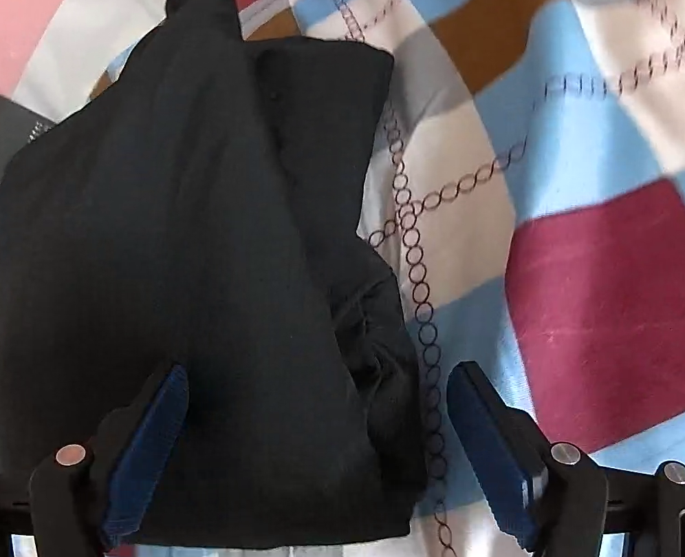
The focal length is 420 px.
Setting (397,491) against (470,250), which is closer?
(397,491)

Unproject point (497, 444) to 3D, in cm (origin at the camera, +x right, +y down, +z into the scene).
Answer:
(3.3, 3.5, 8.1)

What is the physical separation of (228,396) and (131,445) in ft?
0.156

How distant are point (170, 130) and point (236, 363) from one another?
9.5 centimetres

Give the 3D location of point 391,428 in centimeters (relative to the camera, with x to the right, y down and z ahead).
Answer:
(1.5, 4.6, 12.3)

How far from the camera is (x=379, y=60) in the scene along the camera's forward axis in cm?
19.1

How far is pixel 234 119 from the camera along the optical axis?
0.492ft

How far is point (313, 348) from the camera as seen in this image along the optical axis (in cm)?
12.4

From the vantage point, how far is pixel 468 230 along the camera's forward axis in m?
0.148

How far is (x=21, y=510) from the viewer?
5.6 cm

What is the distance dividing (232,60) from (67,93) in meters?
0.638

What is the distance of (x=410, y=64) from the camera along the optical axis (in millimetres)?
197

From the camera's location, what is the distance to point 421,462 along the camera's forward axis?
125mm

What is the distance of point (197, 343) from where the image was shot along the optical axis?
0.422 feet

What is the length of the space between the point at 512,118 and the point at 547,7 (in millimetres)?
52

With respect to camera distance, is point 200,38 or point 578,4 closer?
point 578,4

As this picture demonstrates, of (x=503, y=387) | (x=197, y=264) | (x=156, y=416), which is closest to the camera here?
(x=156, y=416)
